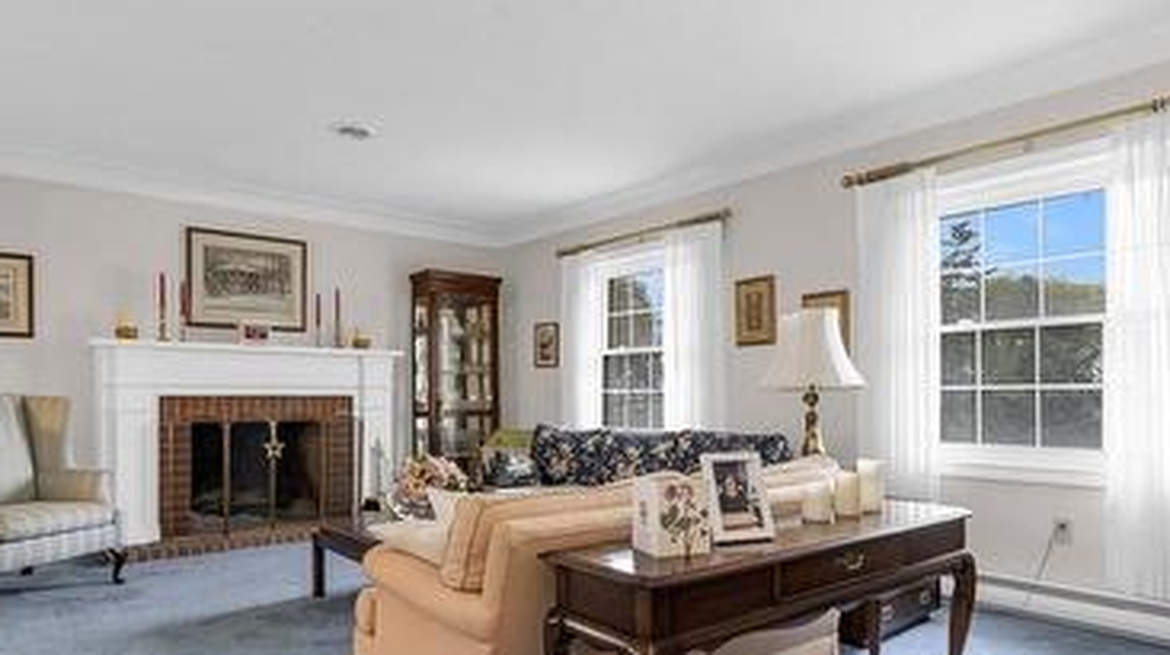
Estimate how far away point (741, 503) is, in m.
1.934
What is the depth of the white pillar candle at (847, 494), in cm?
234.0
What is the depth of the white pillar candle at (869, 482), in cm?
239.3
